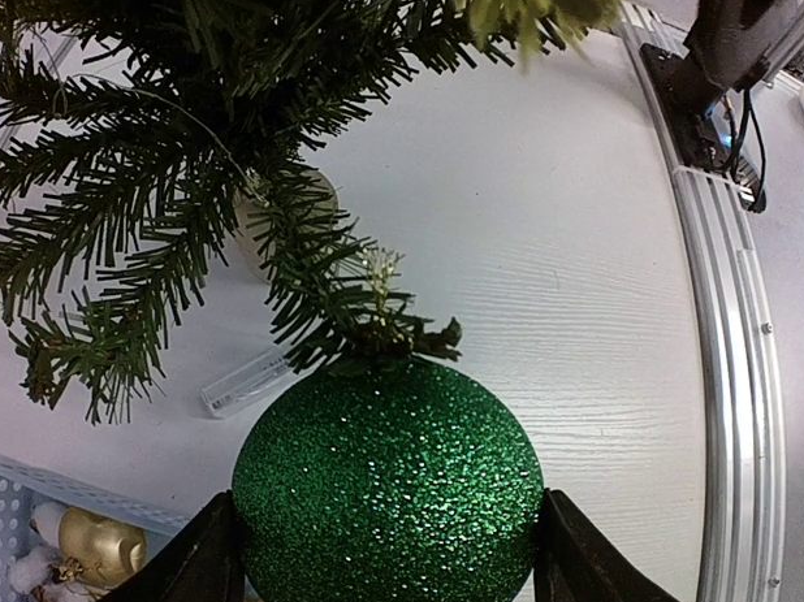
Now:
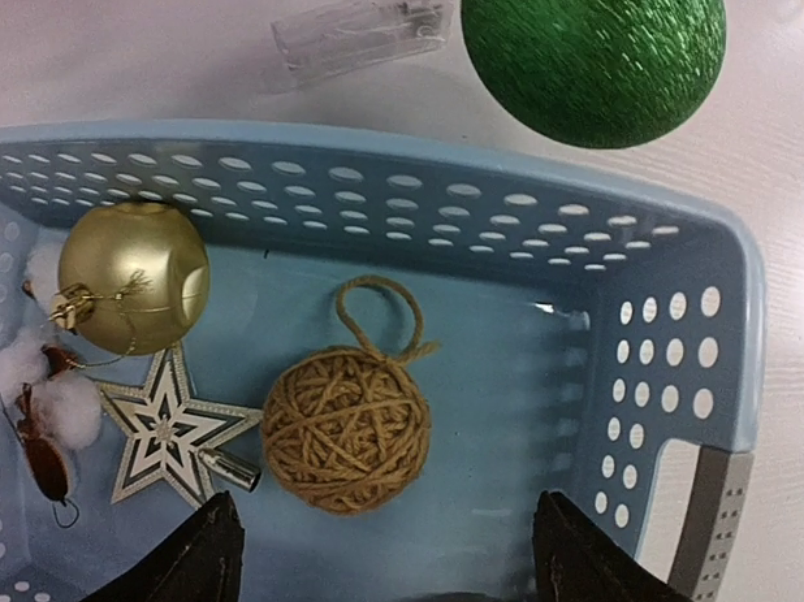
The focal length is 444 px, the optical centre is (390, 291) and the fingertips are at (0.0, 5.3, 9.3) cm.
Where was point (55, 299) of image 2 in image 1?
[62, 566]
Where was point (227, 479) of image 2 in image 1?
out of view
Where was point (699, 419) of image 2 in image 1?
out of view
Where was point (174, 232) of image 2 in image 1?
[121, 531]
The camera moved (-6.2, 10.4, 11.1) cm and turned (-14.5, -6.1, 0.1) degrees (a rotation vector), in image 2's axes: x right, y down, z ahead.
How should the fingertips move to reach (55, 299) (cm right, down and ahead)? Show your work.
Match in image 1: (62, 566)
Lens distortion: too large to triangulate
Depth ≈ 11.0 cm
Right of the camera ≈ -10.4 cm
Down from the camera ≈ 0.2 cm
Offset = (right, down, depth) - fingertips = (-10.4, 0.2, 11.0) - (0.0, 5.3, 9.3) = (-10.4, -5.1, 1.7) cm
Would the fingertips close on that exact spot? no
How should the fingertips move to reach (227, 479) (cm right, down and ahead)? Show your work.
Match in image 1: out of view, so can't triangulate
Depth ≈ 15.7 cm
Right of the camera ≈ -6.5 cm
Down from the camera ≈ 7.4 cm
Offset = (right, down, depth) - fingertips = (-6.5, 7.4, 15.7) - (0.0, 5.3, 9.3) = (-6.5, 2.1, 6.4) cm
Would the fingertips close on that exact spot? no
